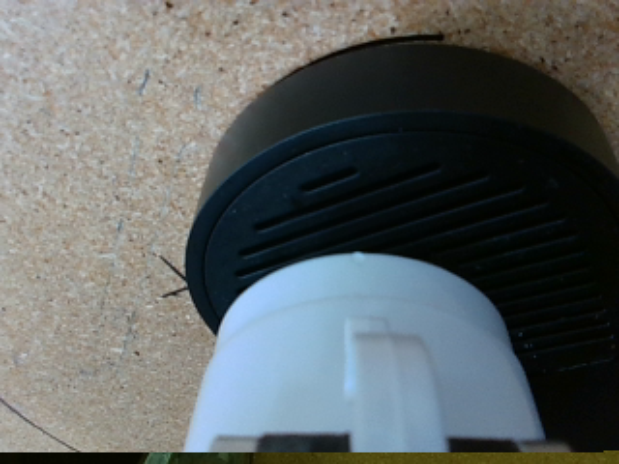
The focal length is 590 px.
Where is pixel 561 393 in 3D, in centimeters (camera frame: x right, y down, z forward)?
(7.1, 4.7, 17.4)

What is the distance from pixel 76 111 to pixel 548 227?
0.407 ft

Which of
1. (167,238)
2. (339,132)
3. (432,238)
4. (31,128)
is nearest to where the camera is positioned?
(339,132)

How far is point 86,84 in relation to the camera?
0.153 meters

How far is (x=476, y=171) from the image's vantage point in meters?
0.127

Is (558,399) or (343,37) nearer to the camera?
(343,37)

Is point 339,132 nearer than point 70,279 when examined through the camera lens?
Yes

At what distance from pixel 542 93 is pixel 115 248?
0.140 meters

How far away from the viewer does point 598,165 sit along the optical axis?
124 millimetres

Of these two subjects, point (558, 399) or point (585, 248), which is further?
point (558, 399)

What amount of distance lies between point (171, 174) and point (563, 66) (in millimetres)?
109

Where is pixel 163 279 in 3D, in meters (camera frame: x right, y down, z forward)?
(-0.055, 0.017, 0.209)

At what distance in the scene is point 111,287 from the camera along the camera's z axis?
0.214 metres

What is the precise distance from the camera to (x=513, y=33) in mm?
136

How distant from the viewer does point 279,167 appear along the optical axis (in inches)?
5.09

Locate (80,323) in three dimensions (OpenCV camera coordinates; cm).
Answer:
(-9.3, 3.6, 23.2)

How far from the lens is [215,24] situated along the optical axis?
0.456 feet

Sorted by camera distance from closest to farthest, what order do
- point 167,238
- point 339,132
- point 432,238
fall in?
point 339,132 → point 432,238 → point 167,238

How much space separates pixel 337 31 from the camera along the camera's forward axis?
13.9cm

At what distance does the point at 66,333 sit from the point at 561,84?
200 mm

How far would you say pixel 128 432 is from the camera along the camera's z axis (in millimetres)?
298

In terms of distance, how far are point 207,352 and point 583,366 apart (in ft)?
0.458

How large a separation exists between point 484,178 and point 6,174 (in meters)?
0.138
